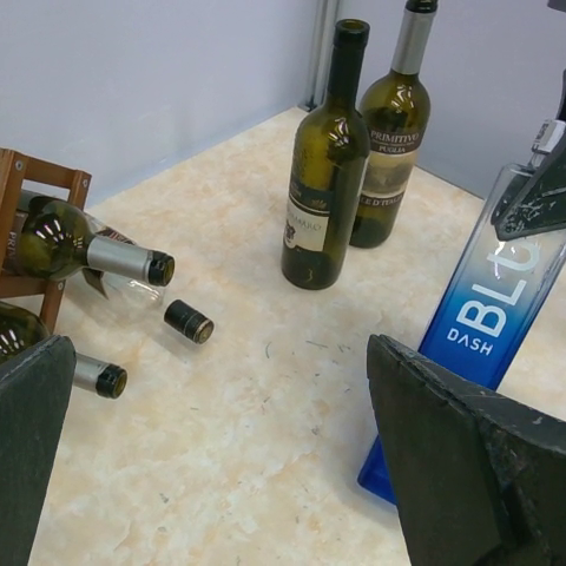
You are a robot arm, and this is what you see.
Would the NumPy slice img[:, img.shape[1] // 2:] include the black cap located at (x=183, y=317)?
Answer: no
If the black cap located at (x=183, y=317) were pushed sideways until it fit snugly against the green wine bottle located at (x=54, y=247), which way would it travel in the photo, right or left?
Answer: left
